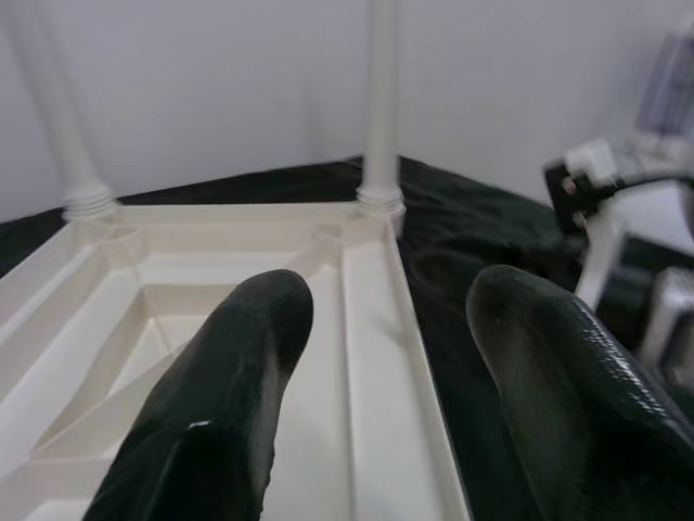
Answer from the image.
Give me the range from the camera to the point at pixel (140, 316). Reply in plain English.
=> 33.8 centimetres, roughly.
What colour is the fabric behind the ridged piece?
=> Black or very dark
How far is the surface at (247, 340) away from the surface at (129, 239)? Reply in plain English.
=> Somewhere around 40.8 centimetres.
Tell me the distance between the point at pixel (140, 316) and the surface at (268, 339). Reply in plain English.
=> That's roughly 30.7 centimetres.
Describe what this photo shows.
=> Two dark gripper fingers reach into the view from the bottom edge. Beyond them is a pale, tray-like piece with raised ridges and two upright posts, resting by dark fabric. A plain light wall is behind it, and some blurry equipment is on the right.
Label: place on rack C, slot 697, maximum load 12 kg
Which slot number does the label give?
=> The label gives slot 697.
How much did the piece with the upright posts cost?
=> The photo can't tell us that.
